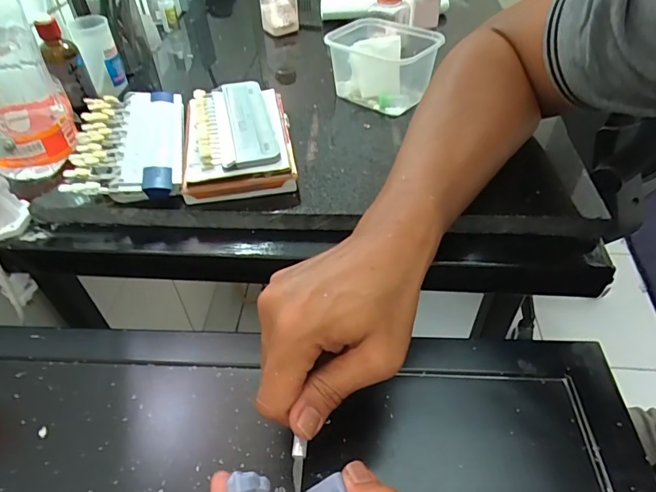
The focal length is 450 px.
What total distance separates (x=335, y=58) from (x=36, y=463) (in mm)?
435

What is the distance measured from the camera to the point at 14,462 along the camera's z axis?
0.947 feet

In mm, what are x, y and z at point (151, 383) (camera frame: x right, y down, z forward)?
(-135, 105, 330)

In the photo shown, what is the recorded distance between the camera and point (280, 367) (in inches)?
9.35

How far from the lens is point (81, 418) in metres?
0.312

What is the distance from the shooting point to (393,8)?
0.575 meters

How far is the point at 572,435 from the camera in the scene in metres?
0.302

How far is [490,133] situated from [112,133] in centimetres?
33.6

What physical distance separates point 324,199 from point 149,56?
1.462 ft

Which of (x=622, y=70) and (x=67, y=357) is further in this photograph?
(x=67, y=357)

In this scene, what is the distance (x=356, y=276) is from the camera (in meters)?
0.258

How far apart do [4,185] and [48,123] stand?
80 mm

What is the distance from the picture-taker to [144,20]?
2.211ft

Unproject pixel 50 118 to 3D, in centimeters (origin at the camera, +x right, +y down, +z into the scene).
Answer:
(-26.4, -12.0, 42.7)

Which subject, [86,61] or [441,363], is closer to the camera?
[441,363]

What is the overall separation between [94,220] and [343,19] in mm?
487

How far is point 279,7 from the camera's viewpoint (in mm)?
640

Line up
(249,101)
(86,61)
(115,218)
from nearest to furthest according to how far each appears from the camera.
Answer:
1. (115,218)
2. (249,101)
3. (86,61)

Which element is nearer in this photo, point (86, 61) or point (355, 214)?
point (355, 214)

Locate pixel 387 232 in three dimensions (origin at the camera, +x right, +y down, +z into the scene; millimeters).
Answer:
(37, -7, 283)

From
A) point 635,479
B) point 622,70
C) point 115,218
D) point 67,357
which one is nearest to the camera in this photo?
point 635,479

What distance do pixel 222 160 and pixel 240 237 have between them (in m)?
0.065

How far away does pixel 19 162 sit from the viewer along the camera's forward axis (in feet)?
1.404
